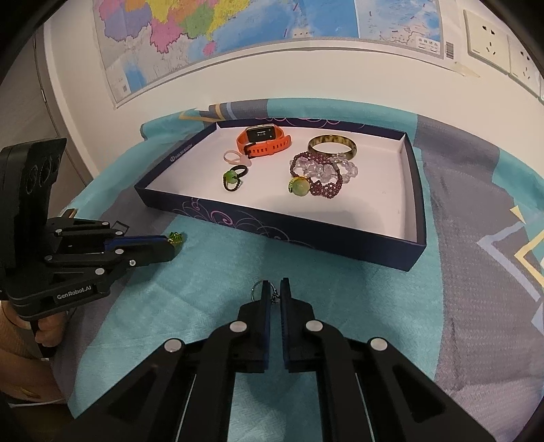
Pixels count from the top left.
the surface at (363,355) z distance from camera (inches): 2.6
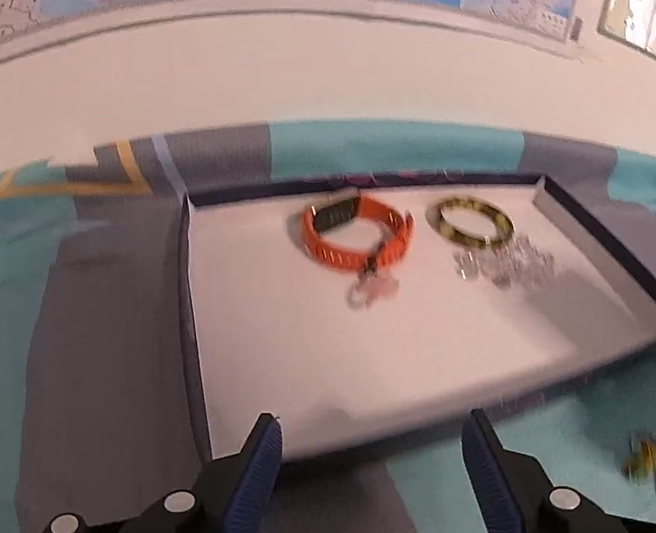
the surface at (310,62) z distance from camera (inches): 12.1
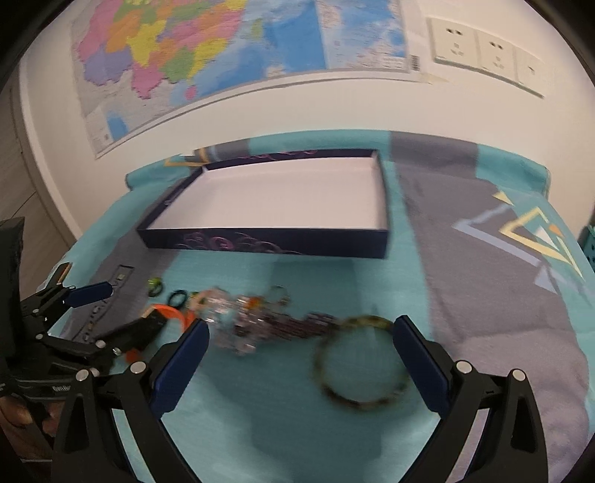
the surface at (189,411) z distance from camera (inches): 4.5
